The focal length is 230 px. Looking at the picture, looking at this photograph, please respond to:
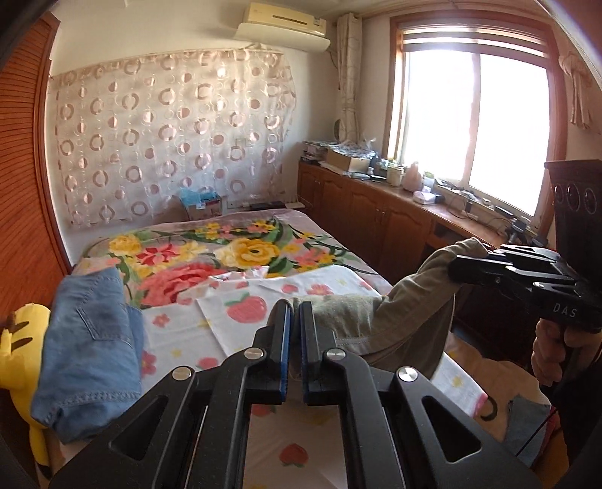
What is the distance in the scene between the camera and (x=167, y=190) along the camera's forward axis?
6.017 ft

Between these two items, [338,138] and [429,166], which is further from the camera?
[338,138]

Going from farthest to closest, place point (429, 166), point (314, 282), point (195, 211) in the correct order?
point (195, 211)
point (429, 166)
point (314, 282)

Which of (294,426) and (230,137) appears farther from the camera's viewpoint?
(230,137)

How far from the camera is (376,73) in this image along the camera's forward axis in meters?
1.62

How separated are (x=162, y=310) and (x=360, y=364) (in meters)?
0.47

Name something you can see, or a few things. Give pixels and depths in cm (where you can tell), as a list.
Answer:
- white strawberry-print sheet [240,320]: 42.7 cm
- floral blanket [233,256]: 111.3 cm
- yellow plush toy [19,338]
- olive-green pants [380,320]: 13.7 cm

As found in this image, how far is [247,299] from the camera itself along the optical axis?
1.572 ft

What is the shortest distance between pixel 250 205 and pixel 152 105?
4.526 ft

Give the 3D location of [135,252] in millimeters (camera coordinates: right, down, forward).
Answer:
(-842, -4, 1020)

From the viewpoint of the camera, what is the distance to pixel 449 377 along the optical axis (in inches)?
12.05

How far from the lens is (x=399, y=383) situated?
6.0 cm

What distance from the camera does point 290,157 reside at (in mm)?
2282

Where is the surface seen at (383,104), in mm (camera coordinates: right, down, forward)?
(816, -1374, 1713)

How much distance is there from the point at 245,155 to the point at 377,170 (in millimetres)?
1232

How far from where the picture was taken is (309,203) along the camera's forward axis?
237.3cm

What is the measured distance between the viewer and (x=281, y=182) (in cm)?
237.1

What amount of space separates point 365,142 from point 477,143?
1086 mm
